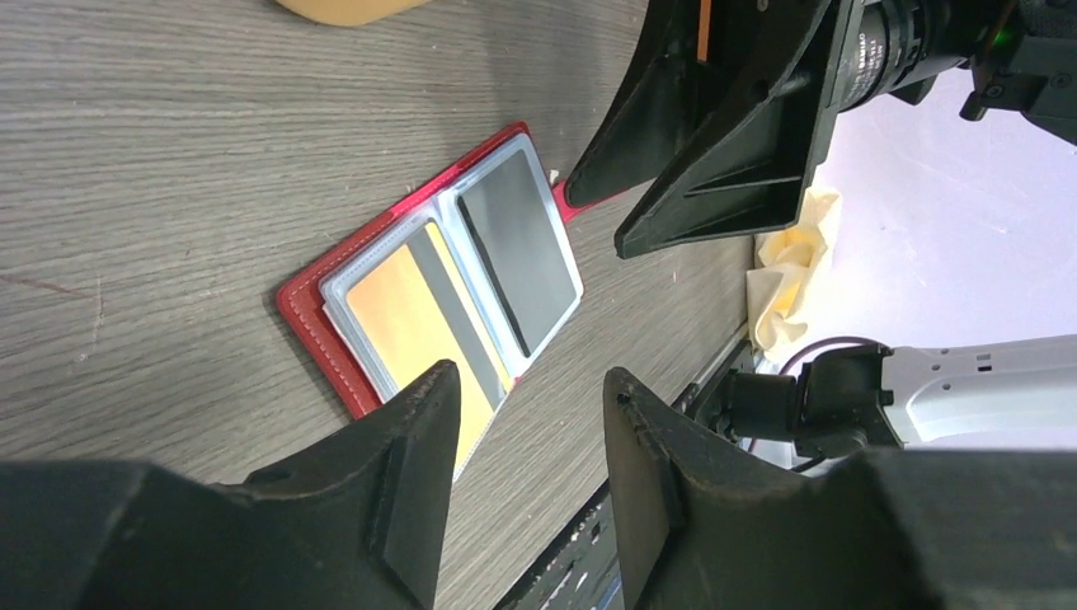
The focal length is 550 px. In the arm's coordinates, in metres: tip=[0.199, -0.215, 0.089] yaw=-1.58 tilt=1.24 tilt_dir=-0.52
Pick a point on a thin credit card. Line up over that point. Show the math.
Thin credit card: at (413, 308)
Going straight down, the gripper lands at: (371, 371)
Gap right in the picture ≈ 0.018 m
Gap up in the picture ≈ 0.023 m
Picture right, in the arm's axes = (cos(yaw), sin(yaw)) = (cos(-1.58), sin(-1.58)) = (-0.009, -1.000)
Picture up, in the arm's axes = (-sin(yaw), cos(yaw)) = (1.000, -0.009)
Move = gap right · picture right + gap up · picture up = 0.018 · (-0.009, -1.000) + 0.023 · (1.000, -0.009) = (0.023, -0.018) m
New position = tip + move = (0.199, -0.215) + (0.023, -0.018) = (0.222, -0.233) m
Length of the move = √(0.023² + (-0.018)²) = 0.029 m
Already lined up (within 0.02 m)? 0.029 ≥ 0.02, so no
